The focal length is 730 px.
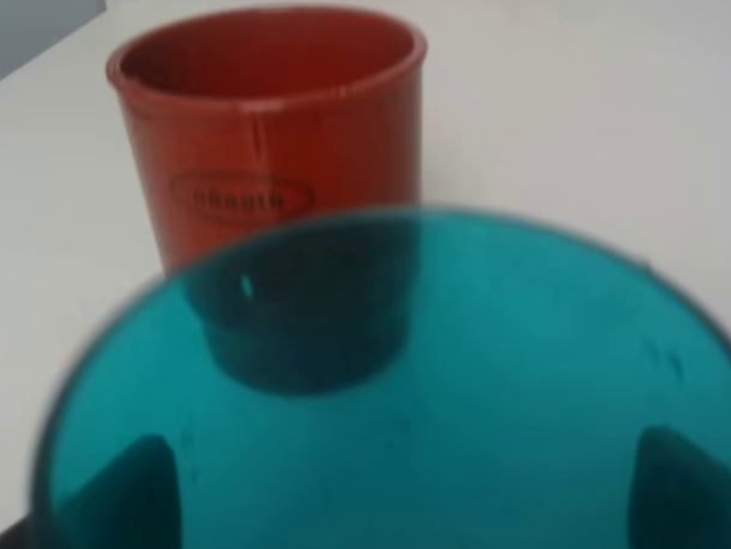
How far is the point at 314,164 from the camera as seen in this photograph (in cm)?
17.0

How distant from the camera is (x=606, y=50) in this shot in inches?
18.08

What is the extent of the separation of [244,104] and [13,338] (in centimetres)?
13.8

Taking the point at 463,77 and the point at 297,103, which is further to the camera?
the point at 463,77

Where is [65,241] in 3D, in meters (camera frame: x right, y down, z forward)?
(-0.121, -0.013, 0.298)

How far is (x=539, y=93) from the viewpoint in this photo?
0.405 metres

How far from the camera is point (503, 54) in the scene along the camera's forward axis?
463mm

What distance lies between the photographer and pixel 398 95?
0.177 m

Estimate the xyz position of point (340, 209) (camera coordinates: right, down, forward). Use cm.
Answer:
(-0.6, -1.6, 18.0)

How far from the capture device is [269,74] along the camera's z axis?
23.1 cm

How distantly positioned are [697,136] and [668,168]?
0.128 ft

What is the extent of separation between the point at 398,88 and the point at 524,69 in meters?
0.286

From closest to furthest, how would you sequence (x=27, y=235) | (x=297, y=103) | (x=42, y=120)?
(x=297, y=103), (x=27, y=235), (x=42, y=120)

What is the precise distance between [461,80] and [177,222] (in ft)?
0.923

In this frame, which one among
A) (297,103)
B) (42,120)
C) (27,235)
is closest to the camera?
(297,103)

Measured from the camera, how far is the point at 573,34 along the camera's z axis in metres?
0.488

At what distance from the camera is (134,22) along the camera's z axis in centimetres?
57.0

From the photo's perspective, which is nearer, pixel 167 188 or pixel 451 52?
pixel 167 188

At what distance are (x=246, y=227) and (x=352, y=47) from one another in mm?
78

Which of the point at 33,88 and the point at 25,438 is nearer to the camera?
the point at 25,438

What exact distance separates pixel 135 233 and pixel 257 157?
15.1cm

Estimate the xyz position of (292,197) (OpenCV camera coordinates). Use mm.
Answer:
(-17, -18, 174)

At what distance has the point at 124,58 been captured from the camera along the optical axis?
0.634 ft
